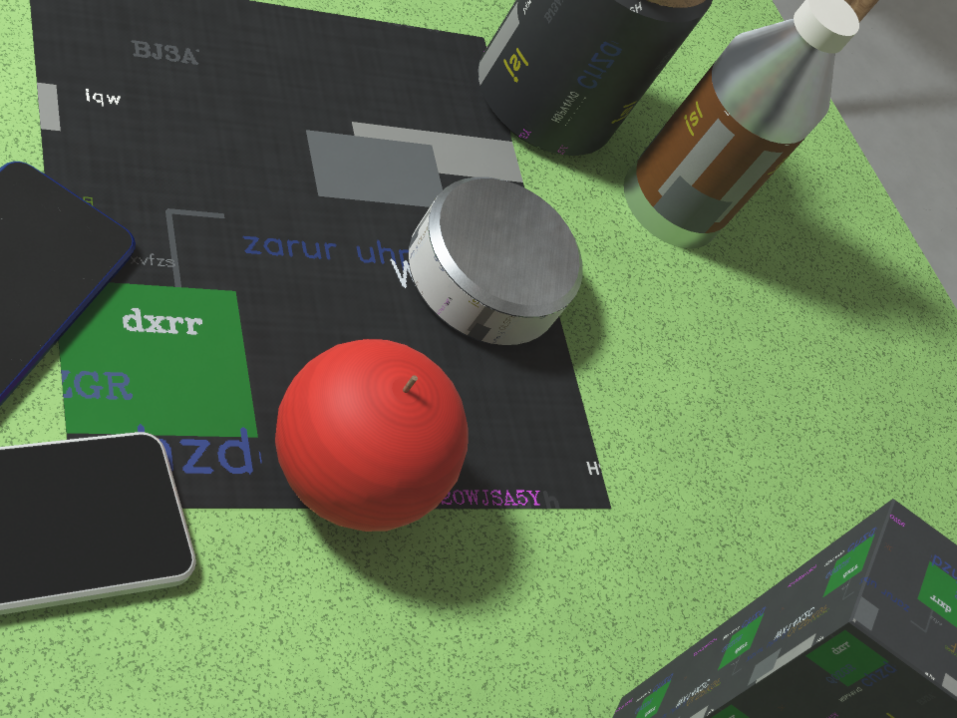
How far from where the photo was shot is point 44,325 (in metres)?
0.658

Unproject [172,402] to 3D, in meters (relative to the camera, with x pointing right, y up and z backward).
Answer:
(-0.134, -0.019, -0.674)

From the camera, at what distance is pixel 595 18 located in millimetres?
780

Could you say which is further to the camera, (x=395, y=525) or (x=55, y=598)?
(x=395, y=525)

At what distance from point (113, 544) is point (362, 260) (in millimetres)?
211

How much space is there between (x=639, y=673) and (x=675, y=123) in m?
0.302

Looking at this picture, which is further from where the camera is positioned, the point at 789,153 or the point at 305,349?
the point at 789,153

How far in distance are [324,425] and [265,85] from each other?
24.7 centimetres

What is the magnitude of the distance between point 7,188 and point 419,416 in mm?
219

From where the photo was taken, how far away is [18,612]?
596 millimetres

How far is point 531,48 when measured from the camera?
0.815 metres

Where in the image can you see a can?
(494, 261)

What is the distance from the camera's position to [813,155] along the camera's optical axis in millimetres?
966

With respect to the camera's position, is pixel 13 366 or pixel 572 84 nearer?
pixel 13 366

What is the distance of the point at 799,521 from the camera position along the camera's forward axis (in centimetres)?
79.5

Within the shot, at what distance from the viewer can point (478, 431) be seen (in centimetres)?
73.7

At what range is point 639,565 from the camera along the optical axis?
2.413ft

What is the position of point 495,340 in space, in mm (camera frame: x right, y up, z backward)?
(9, 9, -761)
